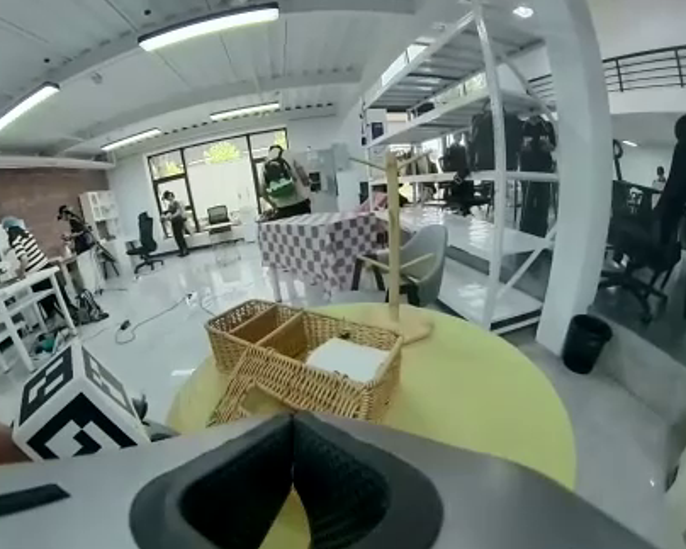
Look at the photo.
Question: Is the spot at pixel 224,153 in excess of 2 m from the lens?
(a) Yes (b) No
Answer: (a)

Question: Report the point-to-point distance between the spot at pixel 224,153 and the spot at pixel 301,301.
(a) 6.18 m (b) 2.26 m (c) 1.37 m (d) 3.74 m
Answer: (d)

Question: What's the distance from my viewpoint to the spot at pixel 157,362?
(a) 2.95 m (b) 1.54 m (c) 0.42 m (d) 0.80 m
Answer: (b)

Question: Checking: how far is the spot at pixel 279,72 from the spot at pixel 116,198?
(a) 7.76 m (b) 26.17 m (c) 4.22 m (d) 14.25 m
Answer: (c)

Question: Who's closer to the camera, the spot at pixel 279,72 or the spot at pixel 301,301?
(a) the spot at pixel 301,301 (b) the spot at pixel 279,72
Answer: (a)

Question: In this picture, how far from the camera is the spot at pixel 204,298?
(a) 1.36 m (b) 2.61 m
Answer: (b)

